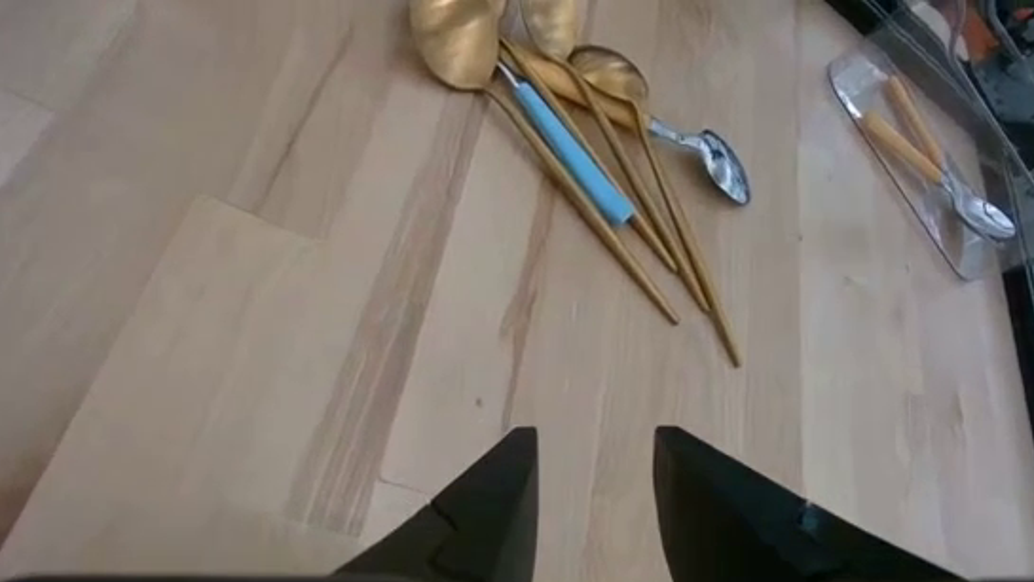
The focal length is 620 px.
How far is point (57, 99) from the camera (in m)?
0.20
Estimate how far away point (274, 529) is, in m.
0.20
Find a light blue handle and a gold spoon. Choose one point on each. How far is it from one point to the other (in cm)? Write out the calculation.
Light blue handle: at (613, 205), depth ≈ 31.5 cm
Gold spoon: at (465, 44), depth ≈ 28.4 cm
Offset across the image ≈ 10.0 cm
Depth offset = 31.5 - 28.4 = 3.1 cm
Distance = √(offset across the image² + depth offset²) = √(10.0² + 3.1²) = 10.5 cm
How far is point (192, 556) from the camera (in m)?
0.18
